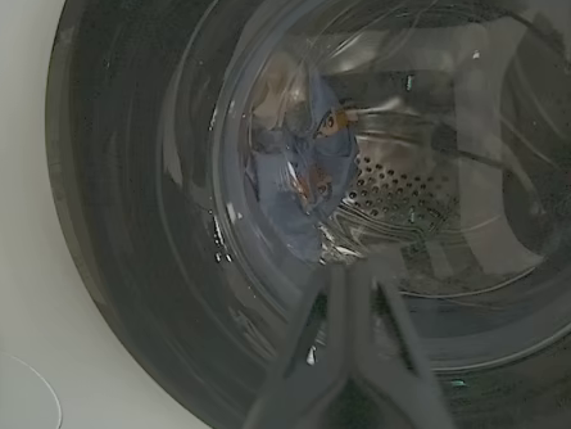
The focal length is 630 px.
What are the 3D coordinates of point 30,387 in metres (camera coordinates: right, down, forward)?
(-0.205, 0.139, 0.545)

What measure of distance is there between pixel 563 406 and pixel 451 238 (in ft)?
0.440

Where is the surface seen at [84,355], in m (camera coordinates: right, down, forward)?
(-0.154, 0.108, 0.516)

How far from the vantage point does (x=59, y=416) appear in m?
0.553

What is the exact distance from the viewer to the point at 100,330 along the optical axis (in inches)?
19.67

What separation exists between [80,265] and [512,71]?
30.0 cm

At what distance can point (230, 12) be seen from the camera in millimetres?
351

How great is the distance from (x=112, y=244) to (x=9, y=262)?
0.429ft

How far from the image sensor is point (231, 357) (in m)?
0.430

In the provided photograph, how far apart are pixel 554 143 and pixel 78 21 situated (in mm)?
294

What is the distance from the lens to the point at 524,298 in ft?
1.351

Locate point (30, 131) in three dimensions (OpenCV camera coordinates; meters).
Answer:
(-0.167, -0.055, 0.433)

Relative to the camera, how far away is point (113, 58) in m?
0.358

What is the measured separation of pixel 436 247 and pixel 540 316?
8.8cm

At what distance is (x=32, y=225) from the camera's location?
1.534 feet

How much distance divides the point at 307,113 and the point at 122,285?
0.601 feet

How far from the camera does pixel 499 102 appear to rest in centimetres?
39.0

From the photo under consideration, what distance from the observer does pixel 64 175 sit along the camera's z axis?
39.3 cm
